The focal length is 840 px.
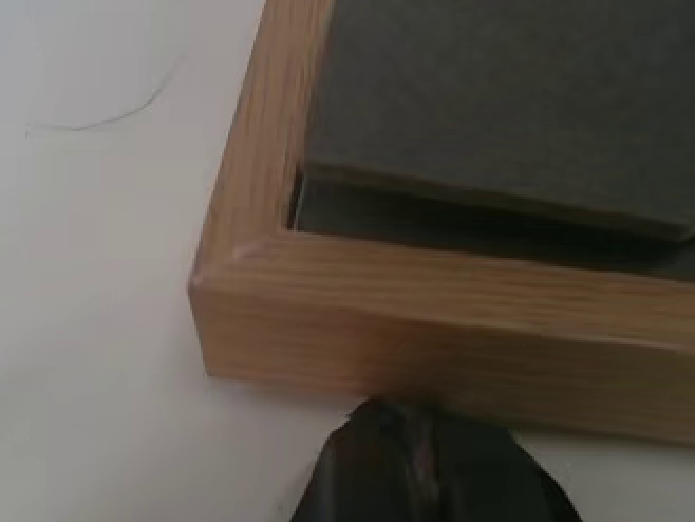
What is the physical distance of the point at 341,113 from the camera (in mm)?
92

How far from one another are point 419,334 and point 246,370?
0.023 metres

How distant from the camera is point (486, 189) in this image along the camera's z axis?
0.085m

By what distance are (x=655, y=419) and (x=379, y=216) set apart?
1.45 inches

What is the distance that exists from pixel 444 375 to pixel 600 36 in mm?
46

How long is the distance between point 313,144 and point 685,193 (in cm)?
3.8

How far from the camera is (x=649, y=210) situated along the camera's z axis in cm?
8.5

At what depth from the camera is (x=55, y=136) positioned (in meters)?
0.129

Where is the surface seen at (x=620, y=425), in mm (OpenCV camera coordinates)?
(30, 18, 89)

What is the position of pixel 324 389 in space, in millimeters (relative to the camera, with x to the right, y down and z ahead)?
(-3, 15, 95)

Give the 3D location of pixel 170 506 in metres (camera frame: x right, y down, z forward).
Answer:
(-0.021, 0.028, 0.094)

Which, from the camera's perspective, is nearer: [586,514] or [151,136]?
[586,514]

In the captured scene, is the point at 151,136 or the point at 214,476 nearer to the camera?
the point at 214,476

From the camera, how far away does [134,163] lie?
125mm

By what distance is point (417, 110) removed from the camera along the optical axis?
93 mm

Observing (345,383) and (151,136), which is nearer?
(345,383)

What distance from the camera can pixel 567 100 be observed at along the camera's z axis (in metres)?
0.095

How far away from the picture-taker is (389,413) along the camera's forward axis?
0.082 metres

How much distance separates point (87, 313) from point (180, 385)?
0.017 metres

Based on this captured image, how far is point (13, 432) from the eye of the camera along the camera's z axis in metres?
0.100
